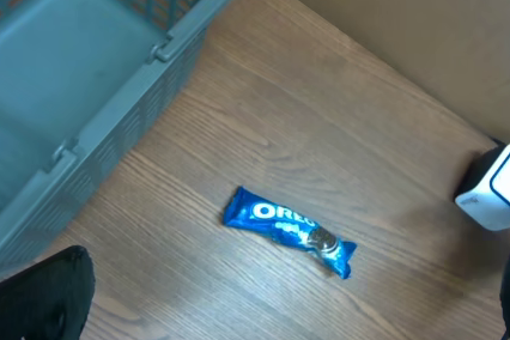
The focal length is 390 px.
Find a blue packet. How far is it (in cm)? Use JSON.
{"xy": [255, 214], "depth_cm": 51.6}
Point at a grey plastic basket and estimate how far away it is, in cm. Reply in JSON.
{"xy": [66, 4], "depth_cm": 54.8}
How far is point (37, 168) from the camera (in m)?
0.479
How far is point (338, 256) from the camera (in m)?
0.522
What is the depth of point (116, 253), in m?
0.483
